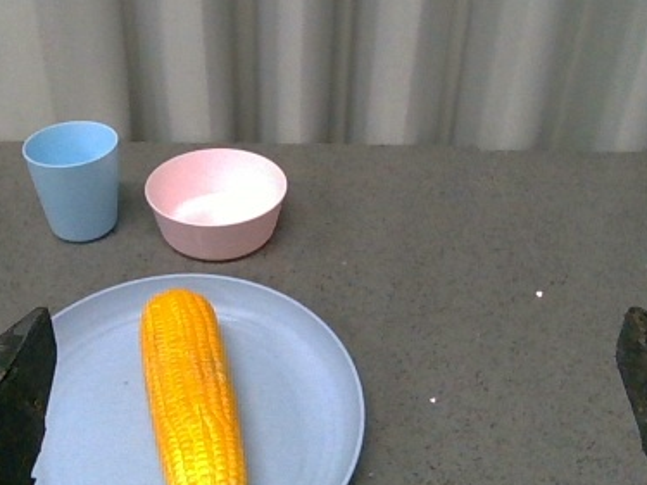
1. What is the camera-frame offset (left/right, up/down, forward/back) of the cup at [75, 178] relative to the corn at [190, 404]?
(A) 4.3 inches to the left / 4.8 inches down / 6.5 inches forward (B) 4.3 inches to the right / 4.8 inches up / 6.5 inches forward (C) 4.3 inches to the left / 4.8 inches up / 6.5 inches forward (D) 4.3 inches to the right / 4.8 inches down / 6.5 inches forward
(C) 4.3 inches to the left / 4.8 inches up / 6.5 inches forward
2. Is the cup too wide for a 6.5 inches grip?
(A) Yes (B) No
(B) No
